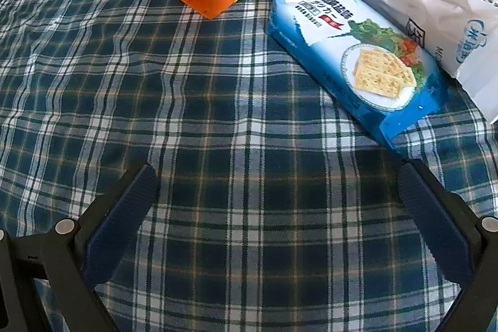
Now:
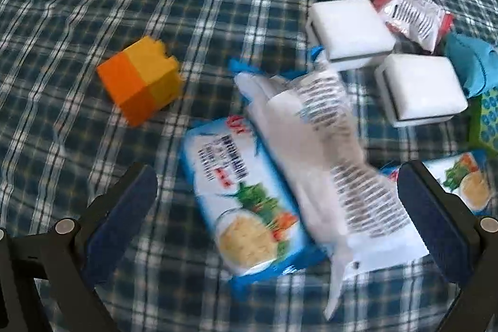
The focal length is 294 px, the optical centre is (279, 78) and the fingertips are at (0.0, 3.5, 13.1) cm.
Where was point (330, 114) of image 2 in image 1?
out of view
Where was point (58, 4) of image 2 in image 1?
out of view
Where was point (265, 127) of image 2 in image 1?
out of view
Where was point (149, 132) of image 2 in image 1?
[228, 20]
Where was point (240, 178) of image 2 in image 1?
[347, 19]
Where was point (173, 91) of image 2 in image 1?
out of view
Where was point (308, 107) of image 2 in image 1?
out of view
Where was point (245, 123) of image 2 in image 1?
out of view
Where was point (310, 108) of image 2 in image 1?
out of view
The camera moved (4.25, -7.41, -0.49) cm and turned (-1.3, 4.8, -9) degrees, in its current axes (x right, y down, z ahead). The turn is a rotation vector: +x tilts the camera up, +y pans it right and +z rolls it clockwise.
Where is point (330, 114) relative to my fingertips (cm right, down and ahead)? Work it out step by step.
Same point in image 1: out of view, so can't triangulate
Depth by eye ≈ 13.9 cm
Right of the camera = (x - centre x) * depth / focal length = (330 - 279) * 13.9 / 294 = 2.4 cm
Down from the camera = (y - centre y) * depth / focal length = (114 - 78) * 13.9 / 294 = 1.7 cm
Offset = (right, down, depth) - fingertips = (2.4, 1.7, 13.9) - (0.0, 3.5, 13.1) = (2.4, -1.8, 0.8) cm
Is that point where the fingertips would close? maybe
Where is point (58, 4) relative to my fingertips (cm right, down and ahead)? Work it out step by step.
Same point in image 1: out of view, so can't triangulate
Depth by eye ≈ 20.1 cm
Right of the camera ≈ -19.7 cm
Down from the camera ≈ -6.5 cm
Offset = (right, down, depth) - fingertips = (-19.7, -6.5, 20.1) - (0.0, 3.5, 13.1) = (-19.7, -10.0, 7.0) cm
Is that point where the fingertips would close? no
